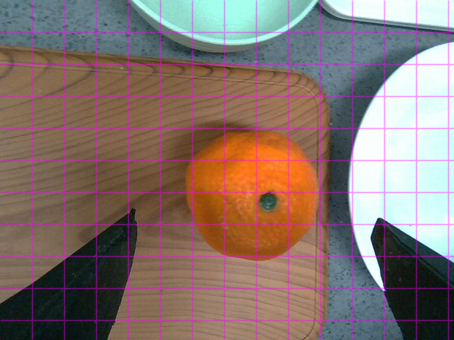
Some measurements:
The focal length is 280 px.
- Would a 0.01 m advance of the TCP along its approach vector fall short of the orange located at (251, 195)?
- yes
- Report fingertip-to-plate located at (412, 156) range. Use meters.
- 0.201 m
